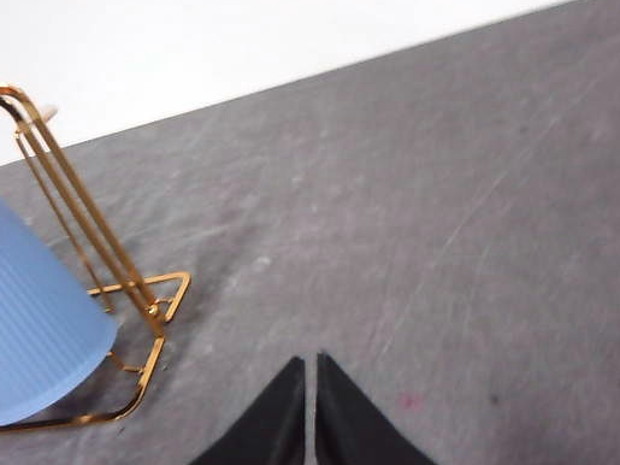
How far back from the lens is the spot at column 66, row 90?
76.4 centimeters
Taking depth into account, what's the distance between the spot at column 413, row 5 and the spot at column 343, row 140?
24.4 centimeters
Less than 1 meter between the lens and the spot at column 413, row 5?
yes
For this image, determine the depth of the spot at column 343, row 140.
51.2 centimeters
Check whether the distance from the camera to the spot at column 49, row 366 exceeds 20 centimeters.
yes
